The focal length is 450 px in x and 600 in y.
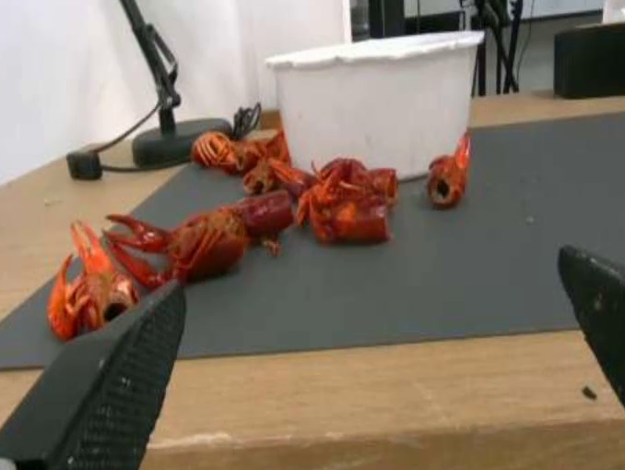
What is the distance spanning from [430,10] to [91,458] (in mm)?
2830

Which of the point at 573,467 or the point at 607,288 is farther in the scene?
the point at 573,467

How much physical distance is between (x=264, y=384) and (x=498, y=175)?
28.7 centimetres

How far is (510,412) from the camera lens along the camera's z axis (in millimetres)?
165

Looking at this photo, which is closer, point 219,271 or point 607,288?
point 607,288

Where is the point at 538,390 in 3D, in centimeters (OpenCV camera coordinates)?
(8.9, 4.6, 17.2)

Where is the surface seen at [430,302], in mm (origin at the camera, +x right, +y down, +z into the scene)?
(62, 27, 236)

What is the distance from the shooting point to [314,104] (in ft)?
1.336

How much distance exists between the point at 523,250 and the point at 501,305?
6.1 cm

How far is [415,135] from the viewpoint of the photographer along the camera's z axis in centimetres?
39.7

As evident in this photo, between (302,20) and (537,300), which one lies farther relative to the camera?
(302,20)

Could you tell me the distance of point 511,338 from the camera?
20.2cm

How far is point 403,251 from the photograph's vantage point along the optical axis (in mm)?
293

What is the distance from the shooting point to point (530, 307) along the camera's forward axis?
0.714 ft

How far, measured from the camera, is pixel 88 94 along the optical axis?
2.763ft

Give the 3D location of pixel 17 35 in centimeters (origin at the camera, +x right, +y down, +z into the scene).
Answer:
(-52.3, -26.6, 81.8)

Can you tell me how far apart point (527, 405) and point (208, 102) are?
2.461ft

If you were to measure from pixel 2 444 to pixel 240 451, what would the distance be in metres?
0.116

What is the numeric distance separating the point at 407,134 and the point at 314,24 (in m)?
0.400

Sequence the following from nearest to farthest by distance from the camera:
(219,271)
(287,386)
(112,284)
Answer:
(287,386) → (112,284) → (219,271)

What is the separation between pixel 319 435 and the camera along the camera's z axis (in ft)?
0.566

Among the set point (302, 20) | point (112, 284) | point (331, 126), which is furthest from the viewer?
point (302, 20)

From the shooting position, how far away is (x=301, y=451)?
17.3 centimetres
